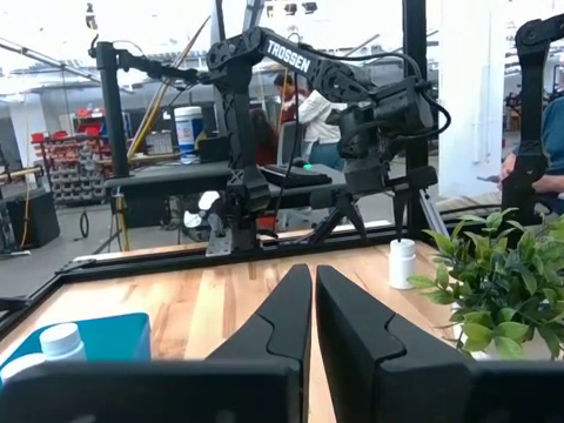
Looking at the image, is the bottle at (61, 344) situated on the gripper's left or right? Left
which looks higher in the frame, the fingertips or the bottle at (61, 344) The fingertips
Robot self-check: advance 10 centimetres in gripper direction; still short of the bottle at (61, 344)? Yes
